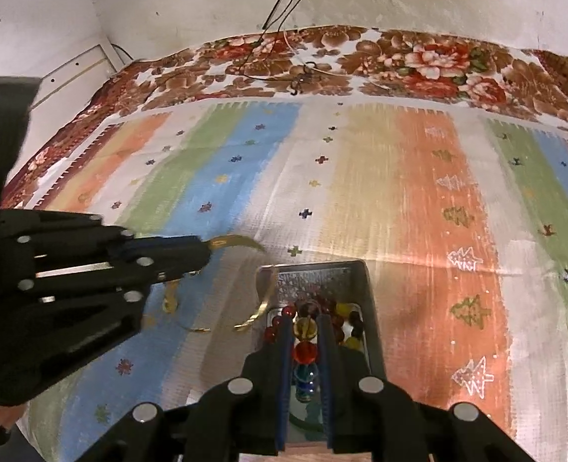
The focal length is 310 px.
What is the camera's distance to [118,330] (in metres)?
0.102

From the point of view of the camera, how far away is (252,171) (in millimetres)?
462

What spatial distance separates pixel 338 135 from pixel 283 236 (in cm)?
24.1

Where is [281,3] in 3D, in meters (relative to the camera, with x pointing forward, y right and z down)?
(0.844, -0.026, -0.782)

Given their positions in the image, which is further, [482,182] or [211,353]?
[482,182]

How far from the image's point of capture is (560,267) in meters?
0.253

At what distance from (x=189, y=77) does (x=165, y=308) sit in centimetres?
82.9

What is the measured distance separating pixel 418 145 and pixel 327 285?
32.4 centimetres

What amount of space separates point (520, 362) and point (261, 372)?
26.2 cm

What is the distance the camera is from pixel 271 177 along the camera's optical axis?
1.447ft

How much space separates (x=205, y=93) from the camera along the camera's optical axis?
76.9 centimetres

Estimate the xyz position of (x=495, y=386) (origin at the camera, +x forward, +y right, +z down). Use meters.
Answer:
(0.193, 0.181, 0.132)

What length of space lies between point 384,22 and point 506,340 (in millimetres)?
970

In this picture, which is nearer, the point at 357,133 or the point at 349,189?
the point at 349,189

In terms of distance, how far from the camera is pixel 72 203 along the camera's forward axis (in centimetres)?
52.7

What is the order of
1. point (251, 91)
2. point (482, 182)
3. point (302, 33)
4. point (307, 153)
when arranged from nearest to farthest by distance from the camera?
point (482, 182), point (307, 153), point (251, 91), point (302, 33)

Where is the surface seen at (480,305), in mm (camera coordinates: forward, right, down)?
(253, 194, 71)

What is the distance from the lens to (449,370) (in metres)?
0.217

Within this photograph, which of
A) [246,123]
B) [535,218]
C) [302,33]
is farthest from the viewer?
[302,33]

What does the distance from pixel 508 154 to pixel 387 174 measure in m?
0.248

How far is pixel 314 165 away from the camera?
447 mm

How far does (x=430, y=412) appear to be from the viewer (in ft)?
0.211
